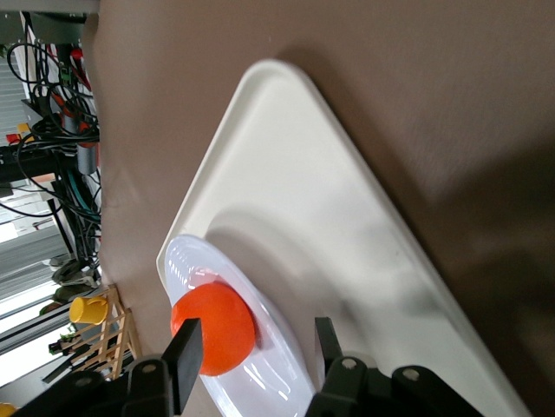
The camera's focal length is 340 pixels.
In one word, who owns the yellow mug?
Unknown
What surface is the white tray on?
A brown tabletop
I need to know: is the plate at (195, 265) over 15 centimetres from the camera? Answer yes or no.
yes
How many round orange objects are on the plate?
Just one
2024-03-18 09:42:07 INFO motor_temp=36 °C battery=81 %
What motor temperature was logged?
The logged motor temperature was 36 °C.
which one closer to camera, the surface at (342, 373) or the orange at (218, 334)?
the surface at (342, 373)
